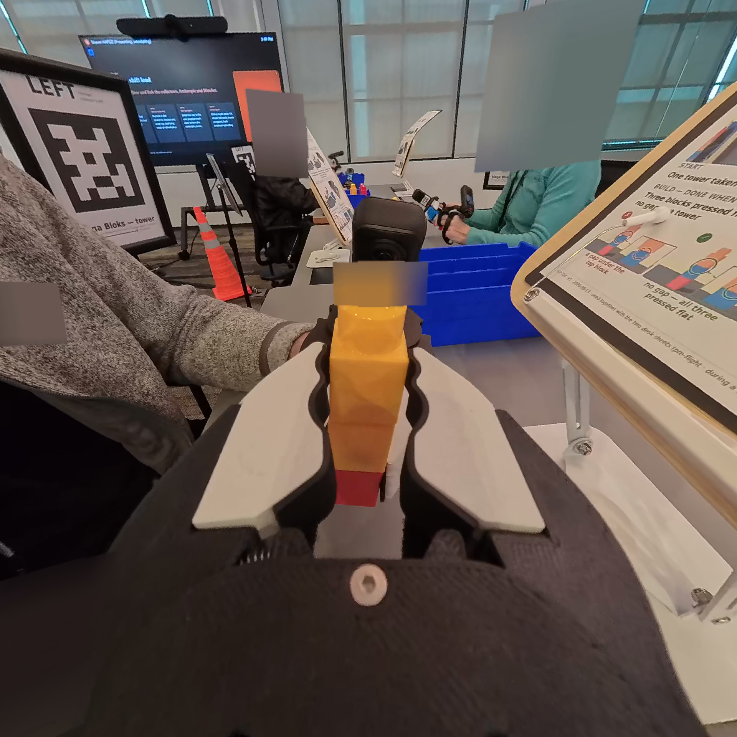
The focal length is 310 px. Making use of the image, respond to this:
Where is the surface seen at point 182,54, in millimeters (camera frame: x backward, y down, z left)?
(-2808, -2850, 1692)

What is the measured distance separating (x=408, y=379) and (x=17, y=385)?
0.31 meters

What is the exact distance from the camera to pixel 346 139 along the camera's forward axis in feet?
14.39

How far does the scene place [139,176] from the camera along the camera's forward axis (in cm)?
67.8

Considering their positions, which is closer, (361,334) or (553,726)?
(553,726)

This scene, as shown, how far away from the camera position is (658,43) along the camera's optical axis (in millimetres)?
3834

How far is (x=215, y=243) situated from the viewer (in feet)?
8.16

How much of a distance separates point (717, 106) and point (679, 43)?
6.40m

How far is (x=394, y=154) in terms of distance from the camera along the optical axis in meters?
4.53

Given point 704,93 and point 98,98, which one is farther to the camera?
point 704,93

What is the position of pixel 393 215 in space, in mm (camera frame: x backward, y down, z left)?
(-179, -88, -14)

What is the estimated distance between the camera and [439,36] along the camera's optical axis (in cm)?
382.7

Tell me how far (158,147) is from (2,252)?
4057mm

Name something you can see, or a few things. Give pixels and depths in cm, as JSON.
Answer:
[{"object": "instruction board", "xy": [638, 258], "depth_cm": 20.9}, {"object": "orange top block", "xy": [368, 378], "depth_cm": 12.5}, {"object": "orange cone", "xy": [221, 263], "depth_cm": 255.4}]

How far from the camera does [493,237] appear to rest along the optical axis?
43.11 inches

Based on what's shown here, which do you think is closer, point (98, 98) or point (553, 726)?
point (553, 726)

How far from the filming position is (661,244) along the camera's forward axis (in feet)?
0.66

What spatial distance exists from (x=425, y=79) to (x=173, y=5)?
3.00 m
